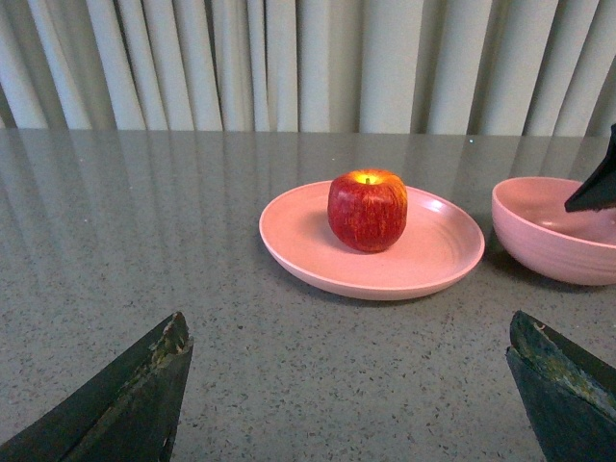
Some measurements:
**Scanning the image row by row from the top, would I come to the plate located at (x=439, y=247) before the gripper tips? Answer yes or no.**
yes

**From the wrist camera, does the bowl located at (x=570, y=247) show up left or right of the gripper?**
right

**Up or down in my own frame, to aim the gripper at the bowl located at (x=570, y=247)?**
down

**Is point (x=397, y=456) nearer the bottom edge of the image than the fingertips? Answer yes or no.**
yes

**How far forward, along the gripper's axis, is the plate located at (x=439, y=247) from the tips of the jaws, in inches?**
~8.6 inches

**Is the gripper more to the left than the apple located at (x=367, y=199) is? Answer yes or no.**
yes

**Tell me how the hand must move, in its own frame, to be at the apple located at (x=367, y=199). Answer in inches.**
1.5 inches right / 2.3 inches down / 8.0 inches forward

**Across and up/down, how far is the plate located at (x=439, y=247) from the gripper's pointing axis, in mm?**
111 millimetres right / 114 millimetres down

